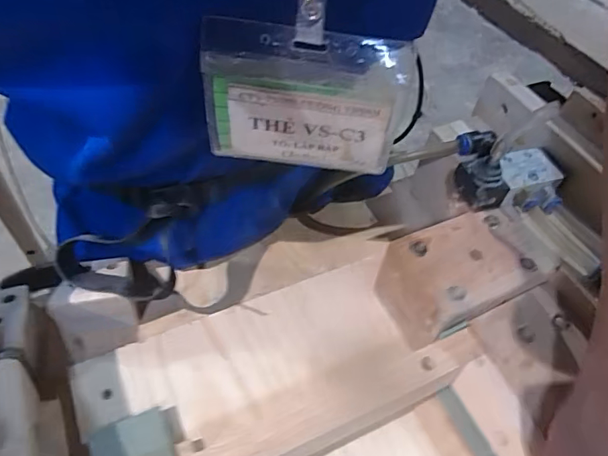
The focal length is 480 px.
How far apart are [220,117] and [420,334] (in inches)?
8.04

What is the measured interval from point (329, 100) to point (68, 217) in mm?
263

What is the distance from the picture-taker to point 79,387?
0.331 metres

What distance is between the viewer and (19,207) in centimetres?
103.3

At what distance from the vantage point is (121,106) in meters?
0.251

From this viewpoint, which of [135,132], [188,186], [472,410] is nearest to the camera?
[135,132]

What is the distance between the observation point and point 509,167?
1.225 feet

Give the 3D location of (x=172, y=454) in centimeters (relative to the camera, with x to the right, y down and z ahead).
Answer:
(-8.3, 14.3, 30.2)

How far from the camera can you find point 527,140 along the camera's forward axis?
16.17 inches

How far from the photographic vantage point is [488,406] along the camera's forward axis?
12.02 inches

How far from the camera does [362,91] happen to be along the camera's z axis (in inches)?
9.24

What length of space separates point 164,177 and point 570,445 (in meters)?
0.286

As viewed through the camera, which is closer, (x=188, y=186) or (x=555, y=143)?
(x=188, y=186)

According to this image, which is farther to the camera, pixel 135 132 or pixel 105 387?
pixel 105 387

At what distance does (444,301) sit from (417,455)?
105 mm

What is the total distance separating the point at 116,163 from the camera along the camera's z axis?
0.977ft

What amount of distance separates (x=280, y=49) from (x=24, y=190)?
3.347 ft

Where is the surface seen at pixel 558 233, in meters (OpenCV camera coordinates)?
(0.188, 0.004, 0.354)

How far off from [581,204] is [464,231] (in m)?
0.100

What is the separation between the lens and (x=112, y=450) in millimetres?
302

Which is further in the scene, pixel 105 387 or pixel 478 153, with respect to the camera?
pixel 478 153

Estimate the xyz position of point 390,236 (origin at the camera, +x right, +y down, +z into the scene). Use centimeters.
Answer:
(8.2, 0.8, 45.8)

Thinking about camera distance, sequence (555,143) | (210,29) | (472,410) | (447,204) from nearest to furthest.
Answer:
(210,29) → (472,410) → (555,143) → (447,204)
